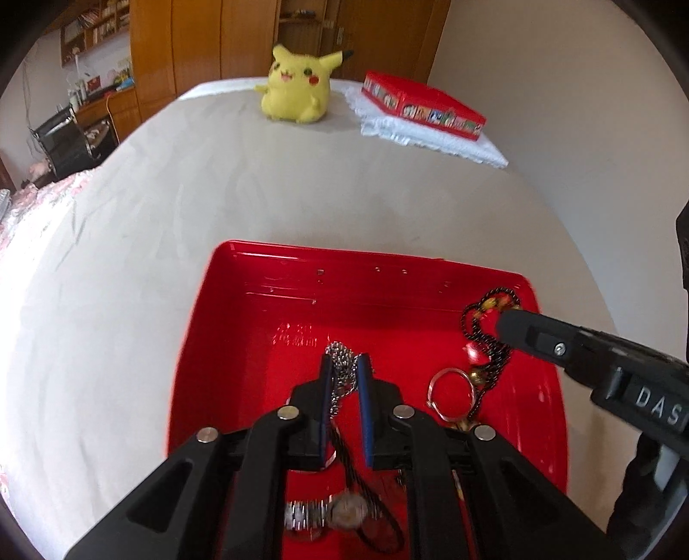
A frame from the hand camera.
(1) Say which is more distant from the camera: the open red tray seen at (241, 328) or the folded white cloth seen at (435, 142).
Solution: The folded white cloth is deeper.
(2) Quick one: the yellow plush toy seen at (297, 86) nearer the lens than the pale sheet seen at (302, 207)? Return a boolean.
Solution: false
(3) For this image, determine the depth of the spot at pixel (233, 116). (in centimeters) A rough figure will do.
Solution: I'd estimate 42 cm.
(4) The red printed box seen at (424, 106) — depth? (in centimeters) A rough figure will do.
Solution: Roughly 42 cm.
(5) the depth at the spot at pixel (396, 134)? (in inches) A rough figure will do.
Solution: Close to 17 in.
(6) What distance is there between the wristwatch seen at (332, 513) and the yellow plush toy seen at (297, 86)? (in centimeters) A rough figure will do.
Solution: approx 54 cm
